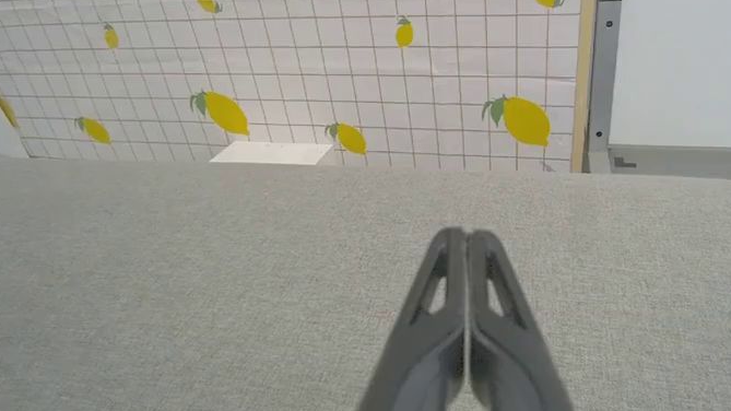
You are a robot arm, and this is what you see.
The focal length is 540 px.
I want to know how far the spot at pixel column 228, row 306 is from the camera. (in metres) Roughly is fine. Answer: 0.33 metres.
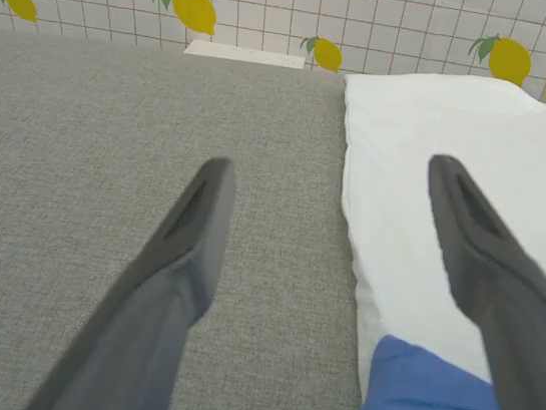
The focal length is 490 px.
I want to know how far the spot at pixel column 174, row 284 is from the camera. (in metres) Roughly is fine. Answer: 0.09 metres.
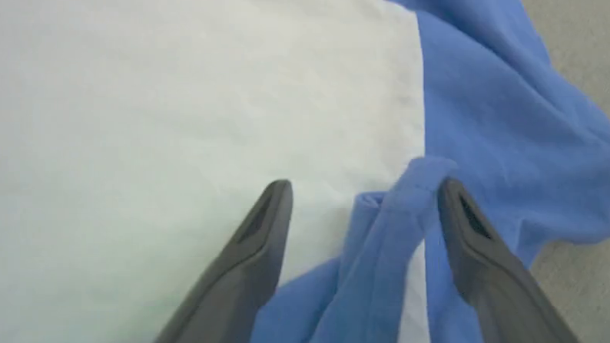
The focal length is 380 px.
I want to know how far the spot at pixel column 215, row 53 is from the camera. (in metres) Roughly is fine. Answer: 0.16 metres.
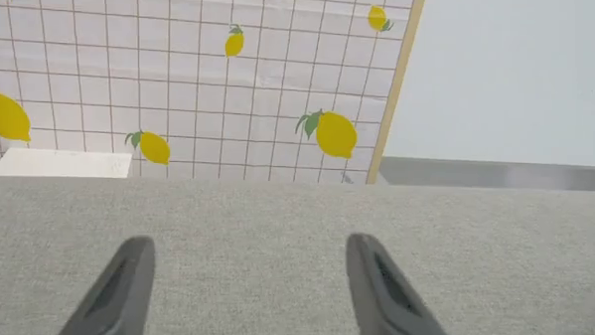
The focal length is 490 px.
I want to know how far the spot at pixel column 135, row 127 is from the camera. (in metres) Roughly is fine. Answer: 0.85 metres.
